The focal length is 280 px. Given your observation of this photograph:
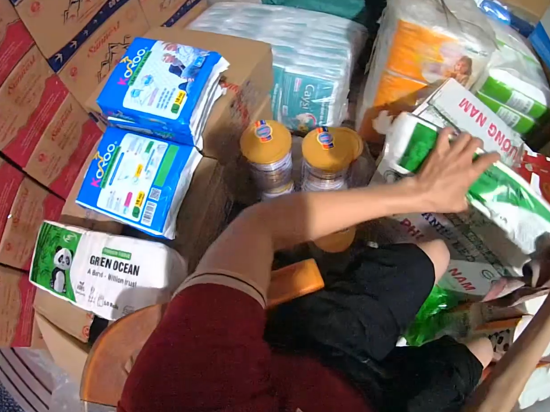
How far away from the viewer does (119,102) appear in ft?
1.429

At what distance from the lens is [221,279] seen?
0.223 meters

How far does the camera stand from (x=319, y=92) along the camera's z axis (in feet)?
2.961

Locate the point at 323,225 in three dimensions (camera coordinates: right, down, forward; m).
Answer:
(0.057, 0.024, 0.322)

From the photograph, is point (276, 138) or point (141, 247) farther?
point (276, 138)

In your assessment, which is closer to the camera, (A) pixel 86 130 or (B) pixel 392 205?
(B) pixel 392 205

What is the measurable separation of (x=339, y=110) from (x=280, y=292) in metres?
0.836

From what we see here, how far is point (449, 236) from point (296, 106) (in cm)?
69.5

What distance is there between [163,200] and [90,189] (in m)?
0.163

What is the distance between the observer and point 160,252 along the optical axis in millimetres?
464

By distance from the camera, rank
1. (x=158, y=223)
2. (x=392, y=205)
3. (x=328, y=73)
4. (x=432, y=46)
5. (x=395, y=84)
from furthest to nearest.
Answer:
1. (x=328, y=73)
2. (x=395, y=84)
3. (x=432, y=46)
4. (x=158, y=223)
5. (x=392, y=205)

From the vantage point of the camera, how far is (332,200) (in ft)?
1.041

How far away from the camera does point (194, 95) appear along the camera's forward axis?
1.533 feet

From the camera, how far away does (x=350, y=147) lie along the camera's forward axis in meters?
0.726

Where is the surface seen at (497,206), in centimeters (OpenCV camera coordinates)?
(31.3, 0.6, 29.6)

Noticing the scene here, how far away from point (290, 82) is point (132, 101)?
24.72 inches

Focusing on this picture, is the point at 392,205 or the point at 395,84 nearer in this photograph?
the point at 392,205

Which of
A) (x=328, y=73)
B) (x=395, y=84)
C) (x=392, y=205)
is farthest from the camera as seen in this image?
(x=328, y=73)

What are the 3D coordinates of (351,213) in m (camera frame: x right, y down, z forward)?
(0.091, 0.009, 0.323)

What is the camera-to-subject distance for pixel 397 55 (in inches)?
25.08

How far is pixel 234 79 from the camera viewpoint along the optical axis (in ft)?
2.294

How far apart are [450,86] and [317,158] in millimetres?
417

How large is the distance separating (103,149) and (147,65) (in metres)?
0.187
